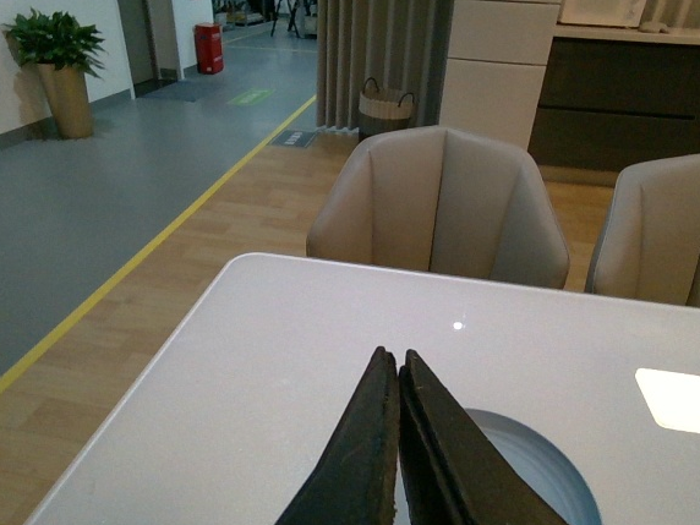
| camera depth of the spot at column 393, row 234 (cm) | 95.2 |
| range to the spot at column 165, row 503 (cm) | 45.6 |
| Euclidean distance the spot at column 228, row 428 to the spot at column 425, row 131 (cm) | 64.7 |
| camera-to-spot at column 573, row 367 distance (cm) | 63.0 |
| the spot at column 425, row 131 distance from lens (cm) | 92.8 |
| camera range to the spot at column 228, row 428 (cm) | 53.3 |
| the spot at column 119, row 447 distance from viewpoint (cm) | 50.8 |
